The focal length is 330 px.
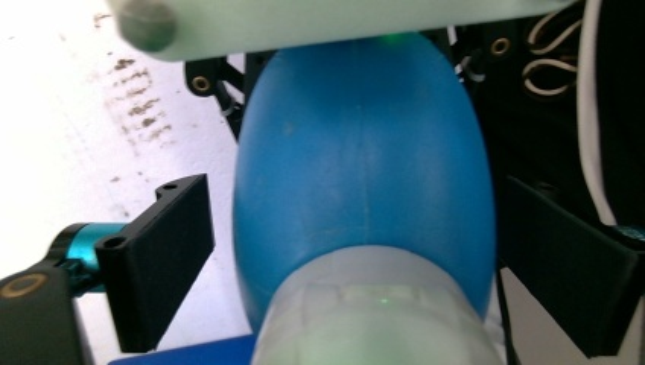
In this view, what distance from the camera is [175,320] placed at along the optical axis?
0.317 m

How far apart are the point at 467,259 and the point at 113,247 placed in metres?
0.077

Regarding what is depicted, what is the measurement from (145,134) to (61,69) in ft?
0.251

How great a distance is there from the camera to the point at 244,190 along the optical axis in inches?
3.08

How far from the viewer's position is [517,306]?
332 millimetres

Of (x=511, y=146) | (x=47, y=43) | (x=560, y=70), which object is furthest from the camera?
(x=511, y=146)

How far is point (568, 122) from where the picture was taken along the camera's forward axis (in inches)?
12.49

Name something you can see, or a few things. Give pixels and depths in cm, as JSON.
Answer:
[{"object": "pale cap", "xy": [373, 320], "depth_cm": 5.3}]

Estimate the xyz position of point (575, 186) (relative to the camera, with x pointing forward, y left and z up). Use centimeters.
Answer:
(33.3, -25.7, -0.4)

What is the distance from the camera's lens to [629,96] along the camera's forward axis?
27.9 centimetres

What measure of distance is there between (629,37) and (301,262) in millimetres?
349

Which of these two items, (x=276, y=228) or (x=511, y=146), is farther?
(x=511, y=146)

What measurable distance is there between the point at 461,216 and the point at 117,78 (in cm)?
27.3

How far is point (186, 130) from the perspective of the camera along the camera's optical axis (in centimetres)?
26.0

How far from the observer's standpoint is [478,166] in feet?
0.245

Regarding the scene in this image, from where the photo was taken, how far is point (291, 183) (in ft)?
0.238

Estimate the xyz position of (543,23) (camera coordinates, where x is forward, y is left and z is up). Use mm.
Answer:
(312, -211, 152)

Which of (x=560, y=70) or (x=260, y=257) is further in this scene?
(x=560, y=70)
